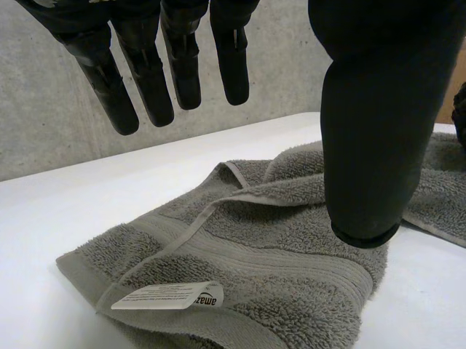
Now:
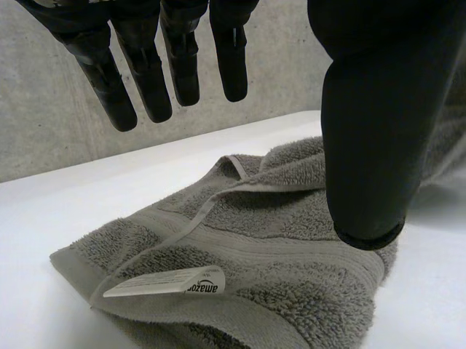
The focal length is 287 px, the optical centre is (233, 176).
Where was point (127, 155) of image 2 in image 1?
[128, 154]
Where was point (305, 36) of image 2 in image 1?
[307, 38]
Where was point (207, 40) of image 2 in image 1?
[210, 41]
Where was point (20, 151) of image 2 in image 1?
[24, 150]
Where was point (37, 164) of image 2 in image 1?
[40, 163]
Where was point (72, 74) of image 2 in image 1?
[76, 74]
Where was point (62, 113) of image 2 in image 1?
[65, 112]
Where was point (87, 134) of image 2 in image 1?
[90, 134]
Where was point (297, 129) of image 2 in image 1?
[297, 131]
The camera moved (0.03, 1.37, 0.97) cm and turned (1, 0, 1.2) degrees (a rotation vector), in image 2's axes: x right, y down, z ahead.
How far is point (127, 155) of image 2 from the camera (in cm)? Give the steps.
In image 1: (128, 154)
Lens distortion: small
Corrected for the turn = (128, 154) rotated by (-1, 0, -1.2) degrees = (128, 161)
Shift in y = 161 - 155 = 6 px, too small to triangulate
Estimated depth: about 60.5 cm
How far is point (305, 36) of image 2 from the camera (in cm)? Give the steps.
In image 1: (307, 38)
Lens distortion: small
Corrected for the turn = (307, 38) rotated by (-1, 0, -1.2) degrees = (304, 43)
Shift in y = 43 - 36 = 7 px, too small to triangulate
Estimated depth: about 85.9 cm
